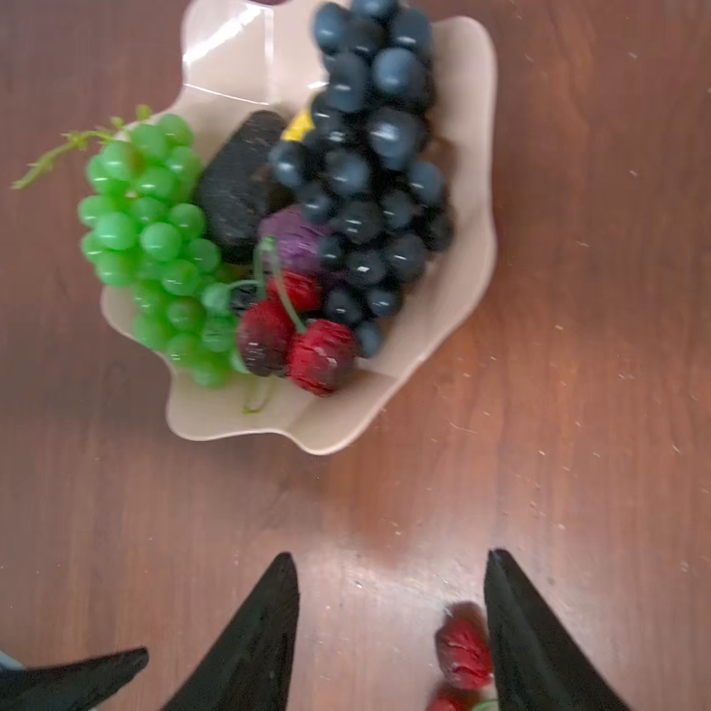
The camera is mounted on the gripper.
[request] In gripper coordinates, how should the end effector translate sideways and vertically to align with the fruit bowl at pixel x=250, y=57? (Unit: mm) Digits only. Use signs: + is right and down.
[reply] -84, -127
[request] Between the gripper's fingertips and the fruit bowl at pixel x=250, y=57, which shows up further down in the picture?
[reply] the gripper's fingertips
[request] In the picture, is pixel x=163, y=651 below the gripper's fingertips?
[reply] yes
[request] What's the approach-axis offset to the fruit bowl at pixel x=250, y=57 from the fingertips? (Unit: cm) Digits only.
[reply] 23.8
